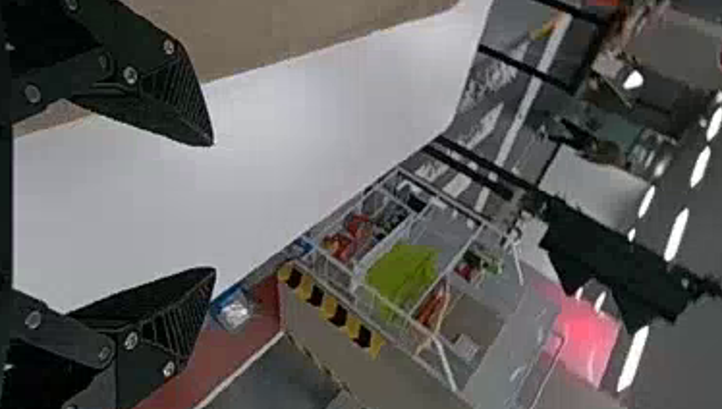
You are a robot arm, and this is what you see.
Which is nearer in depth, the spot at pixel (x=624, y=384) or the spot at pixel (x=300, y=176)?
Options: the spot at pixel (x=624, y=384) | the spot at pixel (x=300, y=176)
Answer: the spot at pixel (x=300, y=176)
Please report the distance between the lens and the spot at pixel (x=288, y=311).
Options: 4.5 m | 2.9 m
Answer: 2.9 m
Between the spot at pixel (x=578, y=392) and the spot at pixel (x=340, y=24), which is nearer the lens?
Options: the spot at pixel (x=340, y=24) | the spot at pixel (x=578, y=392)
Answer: the spot at pixel (x=340, y=24)
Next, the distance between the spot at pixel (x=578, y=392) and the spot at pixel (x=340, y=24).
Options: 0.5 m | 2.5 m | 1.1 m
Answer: 2.5 m
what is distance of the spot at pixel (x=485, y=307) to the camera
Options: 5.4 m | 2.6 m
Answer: 2.6 m
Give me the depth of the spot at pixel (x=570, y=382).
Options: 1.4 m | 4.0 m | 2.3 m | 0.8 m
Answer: 2.3 m
